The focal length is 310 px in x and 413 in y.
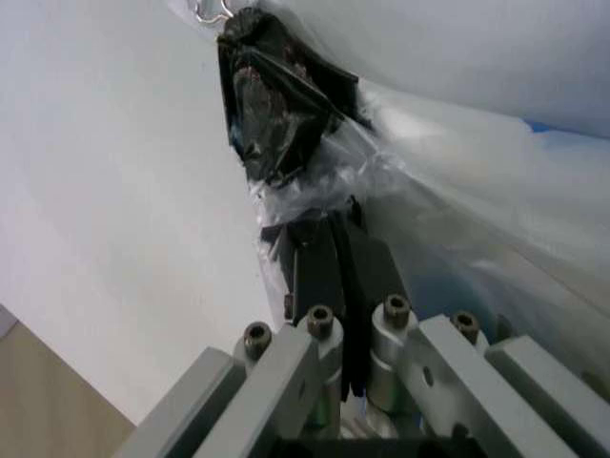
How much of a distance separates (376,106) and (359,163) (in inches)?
0.79

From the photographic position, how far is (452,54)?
0.433ft

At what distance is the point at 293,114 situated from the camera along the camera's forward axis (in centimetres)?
13.4

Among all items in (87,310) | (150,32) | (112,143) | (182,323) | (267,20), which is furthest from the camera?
(87,310)

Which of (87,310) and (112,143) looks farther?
(87,310)

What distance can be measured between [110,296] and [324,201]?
38.5cm

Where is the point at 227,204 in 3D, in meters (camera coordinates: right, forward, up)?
(-0.055, 0.230, 0.015)

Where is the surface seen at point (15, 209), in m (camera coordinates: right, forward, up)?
(-0.375, 0.401, 0.022)

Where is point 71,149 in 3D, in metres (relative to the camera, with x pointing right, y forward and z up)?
(-0.212, 0.282, 0.057)

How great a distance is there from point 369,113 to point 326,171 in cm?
2.7

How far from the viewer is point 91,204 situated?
1.034 ft

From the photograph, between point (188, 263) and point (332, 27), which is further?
point (188, 263)

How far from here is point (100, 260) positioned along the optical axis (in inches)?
14.55

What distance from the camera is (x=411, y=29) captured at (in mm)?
134

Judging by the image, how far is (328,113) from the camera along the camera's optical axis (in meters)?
0.134

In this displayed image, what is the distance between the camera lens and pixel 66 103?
0.834ft

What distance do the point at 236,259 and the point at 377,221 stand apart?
143 millimetres

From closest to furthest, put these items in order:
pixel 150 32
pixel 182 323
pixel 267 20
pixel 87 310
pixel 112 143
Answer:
pixel 267 20, pixel 150 32, pixel 112 143, pixel 182 323, pixel 87 310

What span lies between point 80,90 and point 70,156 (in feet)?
0.247

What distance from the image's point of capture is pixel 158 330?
15.55 inches

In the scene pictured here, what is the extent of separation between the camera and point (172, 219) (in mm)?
270

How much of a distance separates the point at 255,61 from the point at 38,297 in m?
0.621

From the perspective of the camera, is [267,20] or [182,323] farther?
[182,323]
